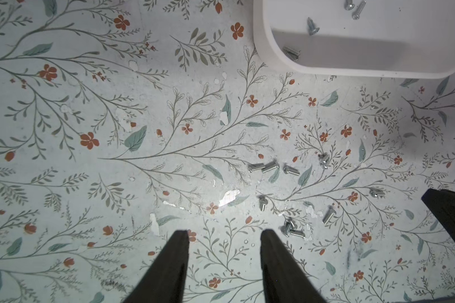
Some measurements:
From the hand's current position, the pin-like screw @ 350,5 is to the right.
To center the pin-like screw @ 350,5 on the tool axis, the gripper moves 14.9cm right and 11.4cm up.
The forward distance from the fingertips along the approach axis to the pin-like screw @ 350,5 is 20.7cm.
